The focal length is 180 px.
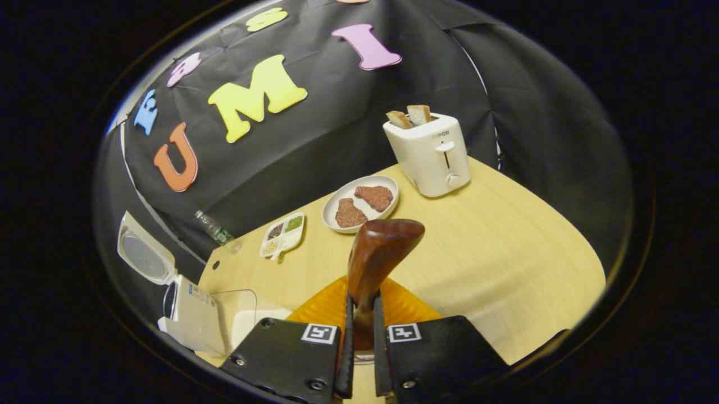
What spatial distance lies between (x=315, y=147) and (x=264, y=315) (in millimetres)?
580

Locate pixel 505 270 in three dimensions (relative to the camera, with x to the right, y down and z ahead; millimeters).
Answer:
(199, 102, 172)

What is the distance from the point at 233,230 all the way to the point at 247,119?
21.62 inches

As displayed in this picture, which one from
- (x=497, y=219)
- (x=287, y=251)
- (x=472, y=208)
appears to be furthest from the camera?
(x=287, y=251)

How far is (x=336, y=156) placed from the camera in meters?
0.615

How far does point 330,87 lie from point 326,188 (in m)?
0.431

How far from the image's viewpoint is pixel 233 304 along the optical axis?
1.012ft

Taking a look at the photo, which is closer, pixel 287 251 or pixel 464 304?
pixel 464 304

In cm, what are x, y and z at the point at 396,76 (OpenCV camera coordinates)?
(13.0, -53.7, 48.4)

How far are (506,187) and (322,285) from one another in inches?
16.93

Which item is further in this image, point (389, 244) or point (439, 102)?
point (439, 102)

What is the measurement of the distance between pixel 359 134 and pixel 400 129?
0.298m

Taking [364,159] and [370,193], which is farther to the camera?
[364,159]

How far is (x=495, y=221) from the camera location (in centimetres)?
24.2

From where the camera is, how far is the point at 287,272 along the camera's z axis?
35.5cm

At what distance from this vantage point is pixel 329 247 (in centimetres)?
37.3

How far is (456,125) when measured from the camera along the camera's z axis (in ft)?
0.858

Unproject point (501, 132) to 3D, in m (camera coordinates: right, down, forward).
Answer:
(0.683, -0.402, 0.597)

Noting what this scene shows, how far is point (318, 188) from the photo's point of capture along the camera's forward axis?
663 mm

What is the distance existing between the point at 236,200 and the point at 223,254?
10.88 inches

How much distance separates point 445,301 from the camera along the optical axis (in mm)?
184

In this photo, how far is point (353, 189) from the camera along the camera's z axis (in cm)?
50.9

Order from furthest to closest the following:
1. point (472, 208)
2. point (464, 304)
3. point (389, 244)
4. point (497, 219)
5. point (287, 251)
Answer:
point (287, 251) > point (472, 208) > point (497, 219) > point (464, 304) > point (389, 244)
